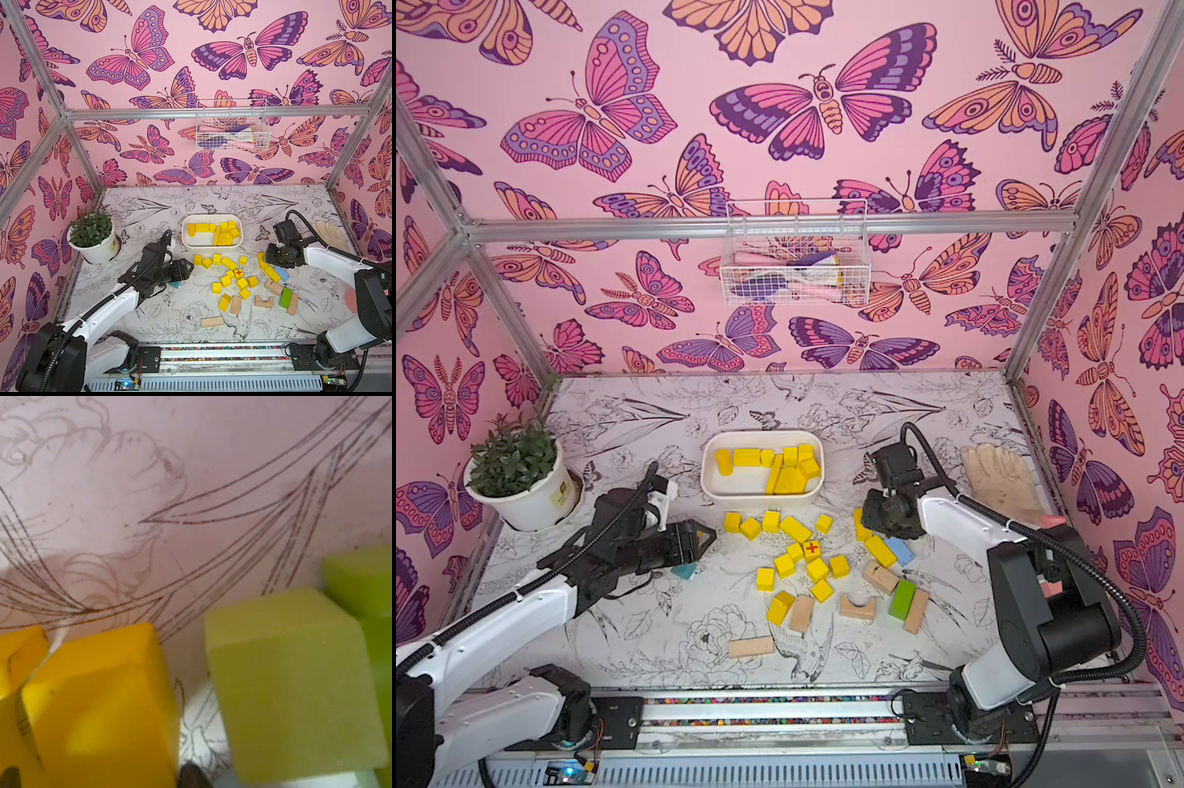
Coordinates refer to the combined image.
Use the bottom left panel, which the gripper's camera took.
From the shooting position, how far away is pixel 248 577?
12.0 cm

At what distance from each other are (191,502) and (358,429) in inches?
1.72

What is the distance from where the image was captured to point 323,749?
0.097m

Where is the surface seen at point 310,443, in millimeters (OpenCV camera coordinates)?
(28, -36, 114)

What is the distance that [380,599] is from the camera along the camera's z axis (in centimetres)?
9.3

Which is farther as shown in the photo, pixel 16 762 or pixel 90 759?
pixel 16 762

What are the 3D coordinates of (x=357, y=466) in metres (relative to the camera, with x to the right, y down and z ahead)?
(0.039, -0.030, 0.115)

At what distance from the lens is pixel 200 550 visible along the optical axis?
118mm

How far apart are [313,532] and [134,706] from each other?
0.063 m

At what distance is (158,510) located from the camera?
0.380ft

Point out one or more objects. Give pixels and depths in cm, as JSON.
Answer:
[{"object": "yellow building blocks", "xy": [100, 698], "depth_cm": 9.2}]

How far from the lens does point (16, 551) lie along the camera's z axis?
4.60 inches

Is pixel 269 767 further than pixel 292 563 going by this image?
No

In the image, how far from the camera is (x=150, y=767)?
9.7 centimetres

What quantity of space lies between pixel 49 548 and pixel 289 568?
0.067 m

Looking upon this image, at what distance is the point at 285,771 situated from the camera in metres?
0.098

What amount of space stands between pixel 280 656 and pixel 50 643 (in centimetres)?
6.7
